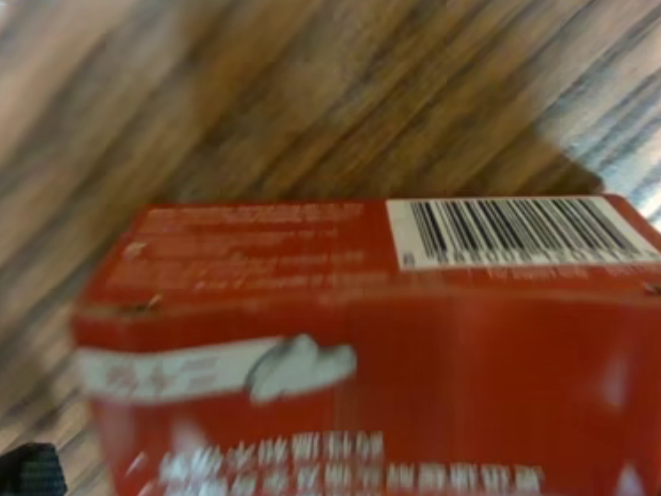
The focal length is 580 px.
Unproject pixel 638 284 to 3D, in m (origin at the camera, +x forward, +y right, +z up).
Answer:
(0.058, 0.031, -0.004)

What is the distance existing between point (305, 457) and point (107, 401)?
0.91 inches

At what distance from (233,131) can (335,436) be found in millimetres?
44

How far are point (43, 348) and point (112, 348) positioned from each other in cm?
4.6

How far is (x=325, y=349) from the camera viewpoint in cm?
6.0

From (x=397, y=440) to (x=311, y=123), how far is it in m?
0.044

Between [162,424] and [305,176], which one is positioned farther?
[305,176]

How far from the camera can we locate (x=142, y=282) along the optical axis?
0.211 feet

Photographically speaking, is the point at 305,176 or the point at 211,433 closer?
the point at 211,433

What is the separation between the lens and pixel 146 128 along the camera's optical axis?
0.082m

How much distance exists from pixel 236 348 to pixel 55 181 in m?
0.045

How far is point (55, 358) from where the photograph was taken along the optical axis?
98mm

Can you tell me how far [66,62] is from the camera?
7.8 cm

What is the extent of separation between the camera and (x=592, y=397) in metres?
0.061

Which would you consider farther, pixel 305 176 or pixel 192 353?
pixel 305 176

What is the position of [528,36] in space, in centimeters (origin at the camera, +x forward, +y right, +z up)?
(7.8, 2.7, 2.9)

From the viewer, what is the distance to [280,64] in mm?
79

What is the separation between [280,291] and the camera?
6.1cm

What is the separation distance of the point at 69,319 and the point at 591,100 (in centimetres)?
7.3

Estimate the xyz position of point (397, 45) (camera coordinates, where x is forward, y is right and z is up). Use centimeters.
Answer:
(7.8, 0.9, 2.7)

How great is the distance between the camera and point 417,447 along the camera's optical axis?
0.213ft
